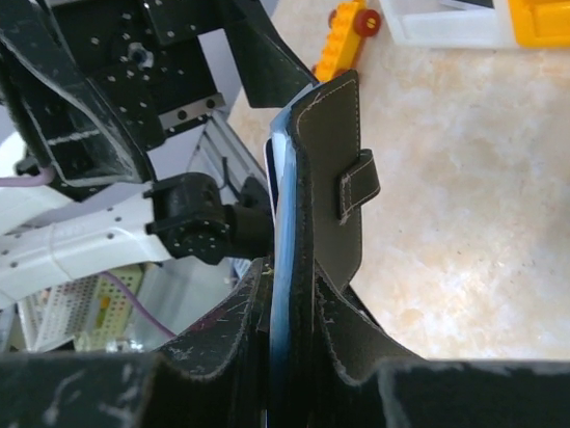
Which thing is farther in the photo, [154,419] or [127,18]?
[127,18]

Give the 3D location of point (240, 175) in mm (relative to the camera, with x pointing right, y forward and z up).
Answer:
(-64, 652, 57)

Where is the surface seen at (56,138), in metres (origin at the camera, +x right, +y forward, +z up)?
(-0.114, 0.226, 0.038)

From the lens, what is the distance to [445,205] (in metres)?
0.36

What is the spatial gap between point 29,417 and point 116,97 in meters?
0.23

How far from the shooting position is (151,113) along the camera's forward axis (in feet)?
0.82

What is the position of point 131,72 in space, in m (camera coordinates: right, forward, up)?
(-0.084, 0.246, 0.078)

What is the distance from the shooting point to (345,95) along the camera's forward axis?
178mm

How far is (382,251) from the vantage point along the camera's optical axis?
1.360 ft

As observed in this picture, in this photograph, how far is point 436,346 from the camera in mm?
354

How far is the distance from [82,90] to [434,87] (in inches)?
11.83

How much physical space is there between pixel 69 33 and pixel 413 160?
11.26 inches

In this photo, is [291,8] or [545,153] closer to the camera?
[545,153]

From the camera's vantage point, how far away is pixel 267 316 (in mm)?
96

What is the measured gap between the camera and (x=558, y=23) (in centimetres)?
26.8

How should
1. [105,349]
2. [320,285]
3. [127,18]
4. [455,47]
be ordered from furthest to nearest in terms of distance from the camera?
[105,349] → [455,47] → [127,18] → [320,285]

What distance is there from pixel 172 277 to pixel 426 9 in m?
0.60

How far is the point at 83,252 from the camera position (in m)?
0.46

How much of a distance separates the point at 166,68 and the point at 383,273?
257mm

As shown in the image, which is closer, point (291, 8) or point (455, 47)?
point (455, 47)

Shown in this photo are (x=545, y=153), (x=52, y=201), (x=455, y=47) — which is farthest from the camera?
(x=52, y=201)

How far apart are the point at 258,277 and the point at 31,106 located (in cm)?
16.8

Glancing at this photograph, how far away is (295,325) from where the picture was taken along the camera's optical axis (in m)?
0.09
